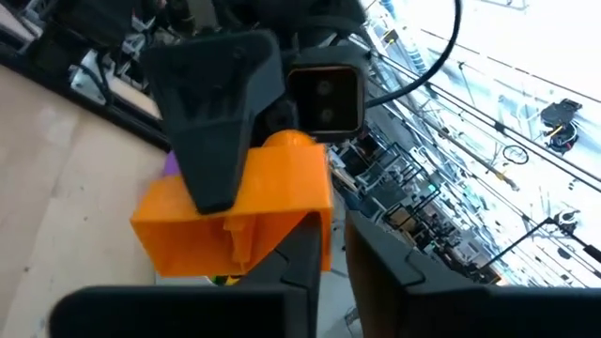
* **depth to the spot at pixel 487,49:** 367 cm
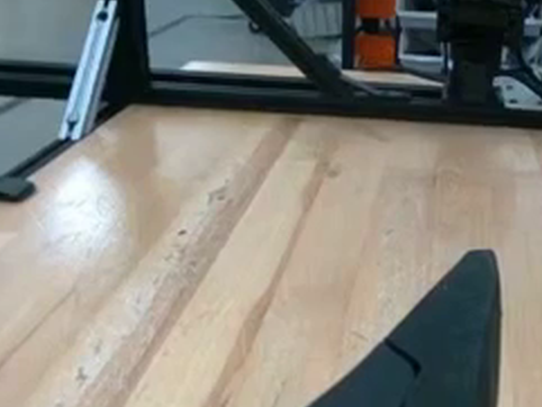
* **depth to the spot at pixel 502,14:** 68 cm
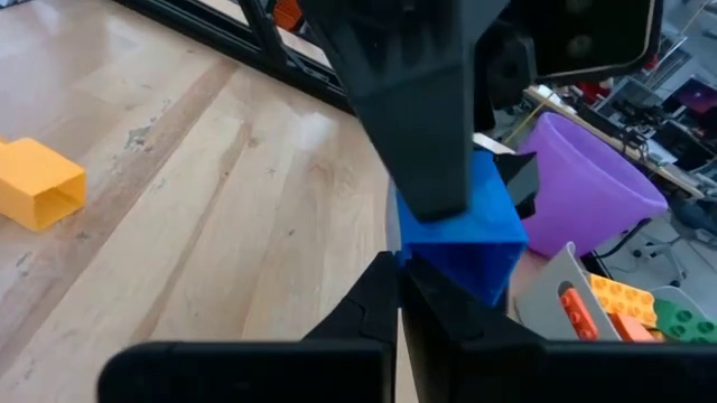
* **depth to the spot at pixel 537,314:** 34 cm
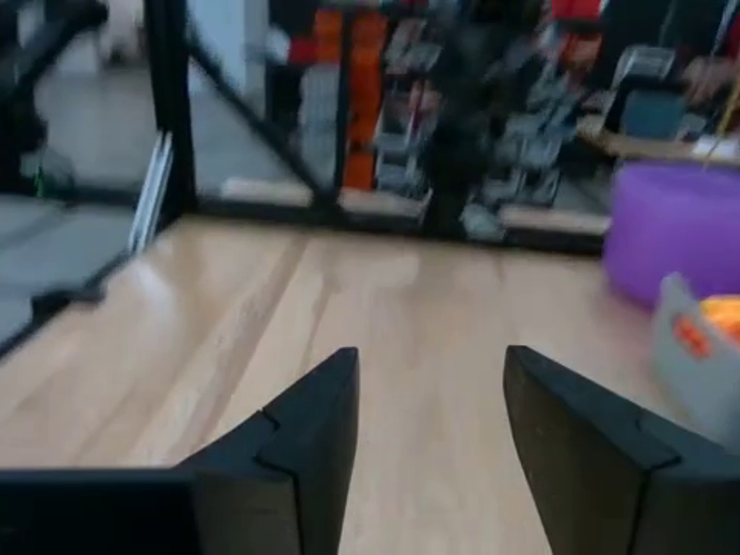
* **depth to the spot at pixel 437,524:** 29 cm
